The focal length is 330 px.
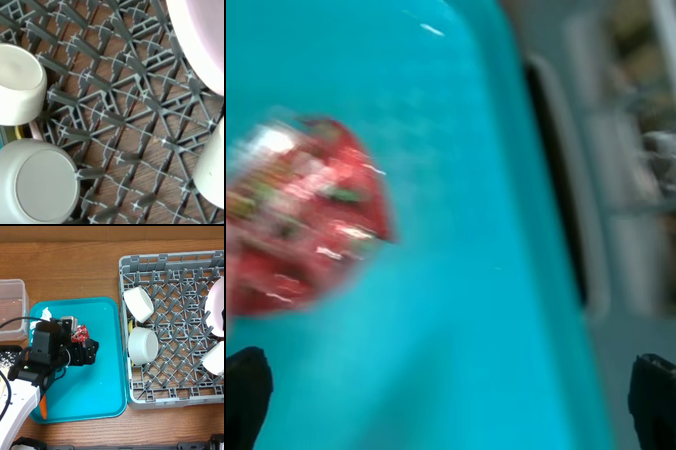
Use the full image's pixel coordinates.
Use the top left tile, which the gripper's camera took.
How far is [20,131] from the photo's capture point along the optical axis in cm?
45.7

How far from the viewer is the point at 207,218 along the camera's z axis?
401mm

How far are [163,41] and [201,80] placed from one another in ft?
0.274

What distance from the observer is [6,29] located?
525mm

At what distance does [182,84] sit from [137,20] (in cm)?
11.2

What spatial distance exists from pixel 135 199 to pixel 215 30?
0.738 feet

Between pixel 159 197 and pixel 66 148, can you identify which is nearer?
pixel 159 197

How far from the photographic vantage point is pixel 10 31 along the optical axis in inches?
20.32

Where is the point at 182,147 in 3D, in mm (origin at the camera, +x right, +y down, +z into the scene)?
(86, 44, 418)

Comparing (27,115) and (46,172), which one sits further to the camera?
(27,115)

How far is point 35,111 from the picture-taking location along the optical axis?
1.415 ft

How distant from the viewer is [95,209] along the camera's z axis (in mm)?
441

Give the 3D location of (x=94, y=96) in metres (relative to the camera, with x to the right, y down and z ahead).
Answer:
(-0.025, -0.022, 0.464)

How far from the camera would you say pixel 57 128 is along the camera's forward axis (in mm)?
477

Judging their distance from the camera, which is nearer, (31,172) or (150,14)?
(31,172)

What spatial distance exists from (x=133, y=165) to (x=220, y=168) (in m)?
0.136

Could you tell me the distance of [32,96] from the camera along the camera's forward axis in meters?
0.414
